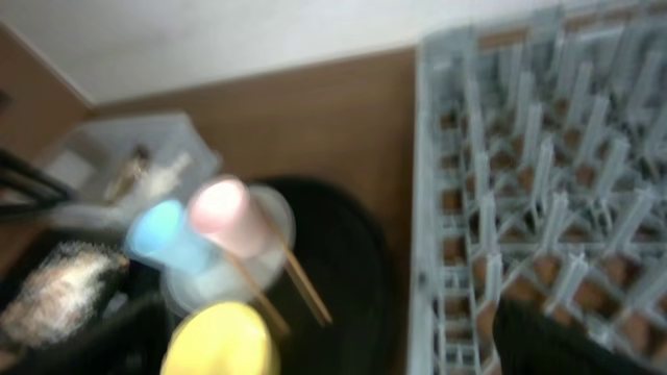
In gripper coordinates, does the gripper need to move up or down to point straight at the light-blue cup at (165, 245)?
down

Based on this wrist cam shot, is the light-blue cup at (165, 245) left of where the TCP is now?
Yes.

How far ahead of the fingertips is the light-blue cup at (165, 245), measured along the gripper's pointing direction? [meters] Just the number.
0.255

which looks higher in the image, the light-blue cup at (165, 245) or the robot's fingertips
The light-blue cup at (165, 245).

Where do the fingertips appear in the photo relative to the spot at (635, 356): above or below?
Above.

